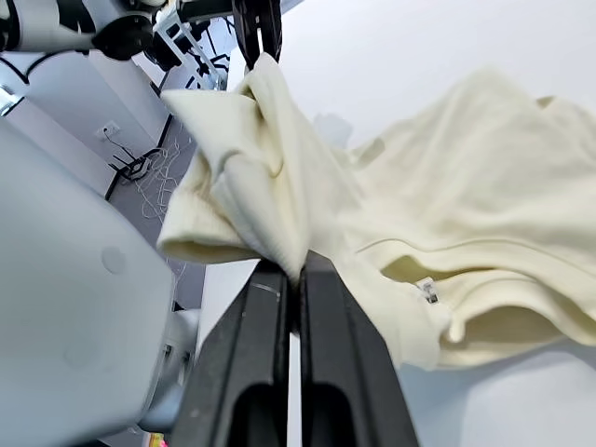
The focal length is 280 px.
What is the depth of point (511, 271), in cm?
15.3
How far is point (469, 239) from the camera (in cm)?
17.7
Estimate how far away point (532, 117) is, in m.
0.198
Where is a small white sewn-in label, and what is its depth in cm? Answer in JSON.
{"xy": [425, 284], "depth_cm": 16.7}
